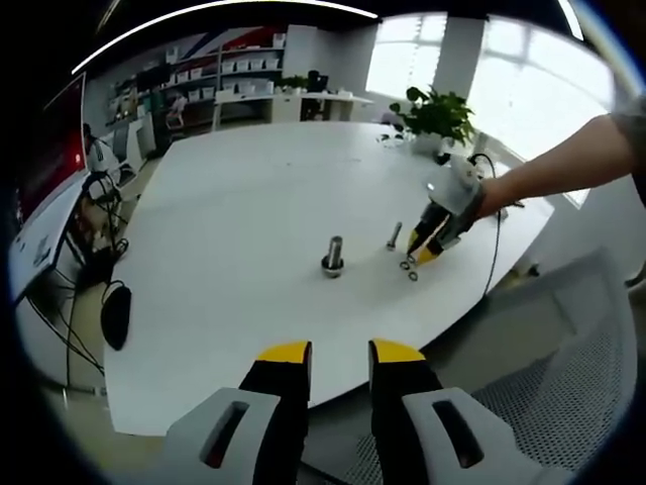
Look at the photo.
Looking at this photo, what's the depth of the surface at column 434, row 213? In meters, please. about 0.337 meters
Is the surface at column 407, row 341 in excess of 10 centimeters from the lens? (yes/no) yes
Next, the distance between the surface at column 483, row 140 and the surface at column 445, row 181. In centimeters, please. about 106.9 centimeters
